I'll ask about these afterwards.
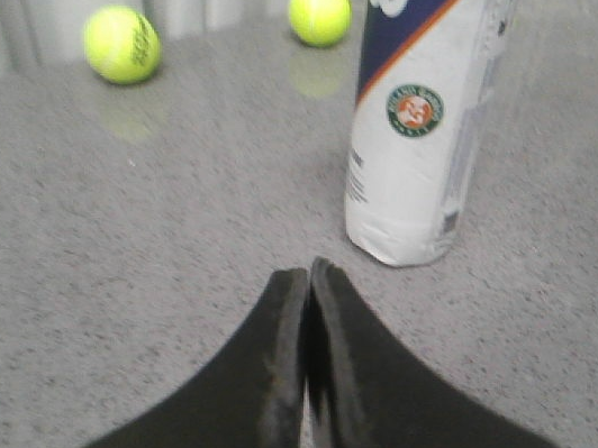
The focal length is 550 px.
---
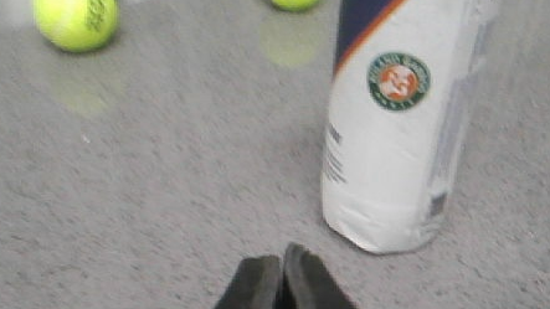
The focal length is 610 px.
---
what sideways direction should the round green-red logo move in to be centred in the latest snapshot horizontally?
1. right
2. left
2
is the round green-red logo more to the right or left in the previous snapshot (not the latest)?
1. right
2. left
1
